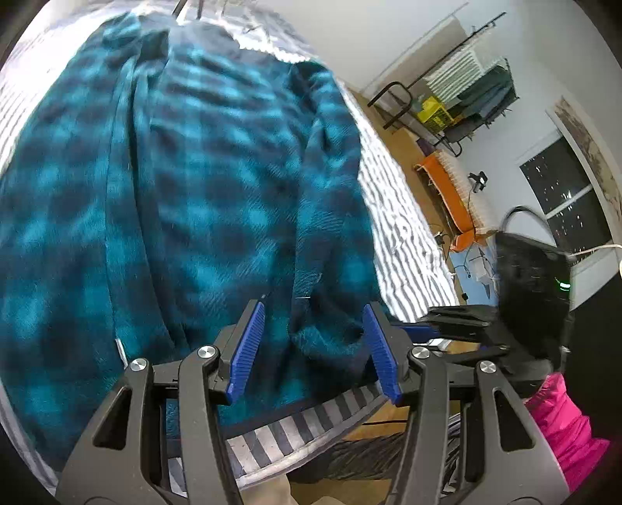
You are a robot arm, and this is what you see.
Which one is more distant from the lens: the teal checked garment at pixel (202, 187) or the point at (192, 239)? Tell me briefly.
Farther: the teal checked garment at pixel (202, 187)
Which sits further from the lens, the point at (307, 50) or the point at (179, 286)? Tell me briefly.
That's the point at (307, 50).
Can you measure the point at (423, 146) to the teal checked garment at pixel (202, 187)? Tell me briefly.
approx 202.7 centimetres
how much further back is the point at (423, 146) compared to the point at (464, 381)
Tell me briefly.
It's 167.3 centimetres deeper.
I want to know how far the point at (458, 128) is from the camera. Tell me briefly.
197.1 centimetres from the camera.
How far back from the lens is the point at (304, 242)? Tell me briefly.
That's 20.7 centimetres.
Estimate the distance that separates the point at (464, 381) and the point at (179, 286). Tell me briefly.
That's roughly 16.4 centimetres.
